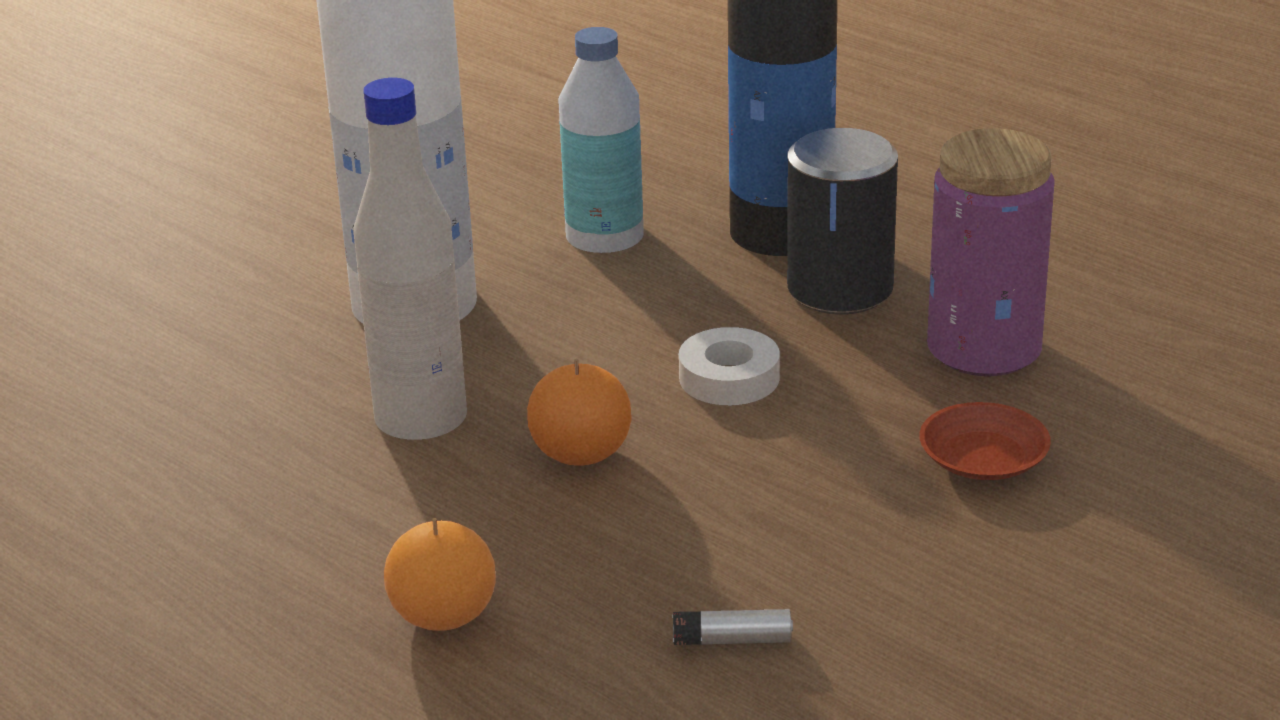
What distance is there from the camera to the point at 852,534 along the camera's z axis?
4.342ft

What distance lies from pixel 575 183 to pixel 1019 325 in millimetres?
347

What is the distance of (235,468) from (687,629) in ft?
1.11

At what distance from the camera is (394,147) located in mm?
1330

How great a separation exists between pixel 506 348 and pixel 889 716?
1.452 feet

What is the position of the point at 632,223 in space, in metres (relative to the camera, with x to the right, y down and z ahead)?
(-0.005, -0.099, 1.620)

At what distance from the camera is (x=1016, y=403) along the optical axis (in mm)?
1437

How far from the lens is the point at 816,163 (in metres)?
1.49

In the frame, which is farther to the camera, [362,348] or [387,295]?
[362,348]

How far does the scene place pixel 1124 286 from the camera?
155.9 cm

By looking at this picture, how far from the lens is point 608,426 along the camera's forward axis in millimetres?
1362

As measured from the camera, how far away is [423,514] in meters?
1.35

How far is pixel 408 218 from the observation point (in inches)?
53.02

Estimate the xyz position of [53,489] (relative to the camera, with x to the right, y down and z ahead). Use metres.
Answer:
(-0.364, 0.080, 1.388)

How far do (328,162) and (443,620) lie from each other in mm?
620

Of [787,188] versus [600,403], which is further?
[787,188]

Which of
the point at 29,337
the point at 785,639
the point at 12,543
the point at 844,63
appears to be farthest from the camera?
the point at 844,63
